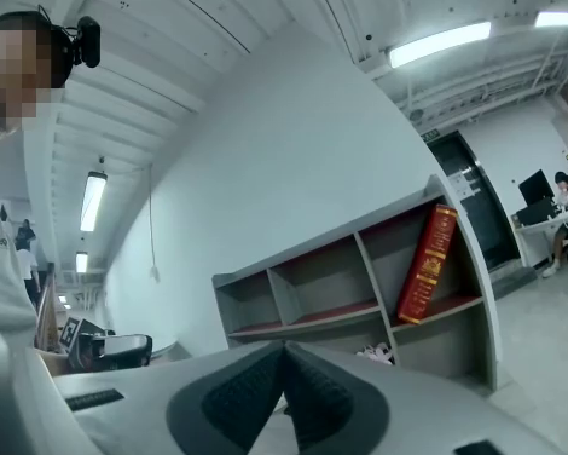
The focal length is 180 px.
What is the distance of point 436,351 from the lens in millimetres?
395

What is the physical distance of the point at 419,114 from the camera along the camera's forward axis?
1740 millimetres

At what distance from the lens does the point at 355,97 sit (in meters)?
0.66

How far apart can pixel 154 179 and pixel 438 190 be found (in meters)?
2.14

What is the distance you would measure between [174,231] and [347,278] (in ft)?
4.03

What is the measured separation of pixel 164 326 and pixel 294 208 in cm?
143.6

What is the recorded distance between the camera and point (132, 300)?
1.73 meters

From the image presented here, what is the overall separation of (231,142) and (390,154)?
0.85 meters

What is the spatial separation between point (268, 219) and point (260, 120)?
559 millimetres

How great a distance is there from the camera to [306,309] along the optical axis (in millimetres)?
639

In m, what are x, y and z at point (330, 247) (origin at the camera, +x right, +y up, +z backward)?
(0.152, -0.064, -0.582)

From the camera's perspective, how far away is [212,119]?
118.8cm

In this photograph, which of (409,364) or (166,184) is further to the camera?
(166,184)

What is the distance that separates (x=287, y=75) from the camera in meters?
0.88

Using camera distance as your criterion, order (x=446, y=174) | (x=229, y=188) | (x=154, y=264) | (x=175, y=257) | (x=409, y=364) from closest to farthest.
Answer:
1. (x=409, y=364)
2. (x=229, y=188)
3. (x=175, y=257)
4. (x=154, y=264)
5. (x=446, y=174)

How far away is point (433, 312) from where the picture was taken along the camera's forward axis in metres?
0.36

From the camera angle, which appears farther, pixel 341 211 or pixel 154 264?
pixel 154 264

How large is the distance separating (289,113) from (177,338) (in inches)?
64.15

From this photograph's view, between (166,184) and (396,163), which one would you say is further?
(166,184)

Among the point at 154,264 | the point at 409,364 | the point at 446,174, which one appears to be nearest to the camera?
the point at 409,364

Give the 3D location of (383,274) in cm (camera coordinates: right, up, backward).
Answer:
(31.7, -14.4, -52.6)

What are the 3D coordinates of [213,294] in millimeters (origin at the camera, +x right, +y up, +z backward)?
(-394, -367, -935)

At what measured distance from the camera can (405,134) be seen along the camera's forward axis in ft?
1.79
